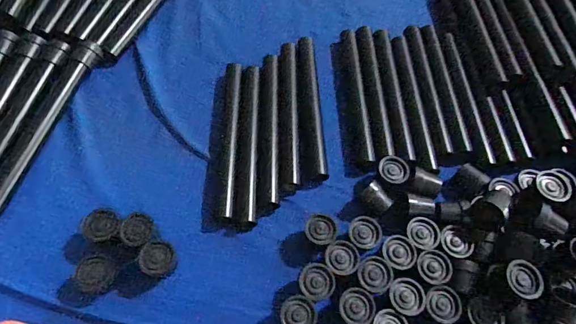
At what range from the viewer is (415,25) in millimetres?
554

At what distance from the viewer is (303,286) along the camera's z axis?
0.36 m

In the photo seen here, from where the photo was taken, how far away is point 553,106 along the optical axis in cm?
47.0

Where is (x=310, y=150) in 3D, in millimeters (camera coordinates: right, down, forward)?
(28, -13, 449)

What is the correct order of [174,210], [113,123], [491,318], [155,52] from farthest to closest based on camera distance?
[155,52] > [113,123] > [174,210] > [491,318]

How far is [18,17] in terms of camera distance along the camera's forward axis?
19.52 inches

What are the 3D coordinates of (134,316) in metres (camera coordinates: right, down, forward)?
(-0.154, 0.156, 0.373)

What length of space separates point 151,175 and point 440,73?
0.41m

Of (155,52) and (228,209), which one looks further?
(155,52)

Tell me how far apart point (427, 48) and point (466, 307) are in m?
0.35

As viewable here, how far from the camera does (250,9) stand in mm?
572

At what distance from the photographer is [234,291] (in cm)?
38.2

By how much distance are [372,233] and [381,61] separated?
10.06 inches

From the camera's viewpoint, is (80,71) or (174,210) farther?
(80,71)

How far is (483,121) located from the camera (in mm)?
488

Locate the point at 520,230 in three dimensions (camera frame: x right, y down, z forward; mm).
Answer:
(240, 71, 384)

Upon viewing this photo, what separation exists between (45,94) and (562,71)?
667mm

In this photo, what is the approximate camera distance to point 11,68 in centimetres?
46.5

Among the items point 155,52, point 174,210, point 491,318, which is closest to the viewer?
point 491,318

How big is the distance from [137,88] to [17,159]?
160 mm

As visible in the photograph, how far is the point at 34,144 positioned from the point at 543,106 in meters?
0.62

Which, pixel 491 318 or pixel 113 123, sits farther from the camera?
pixel 113 123

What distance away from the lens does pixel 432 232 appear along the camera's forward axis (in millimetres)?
400
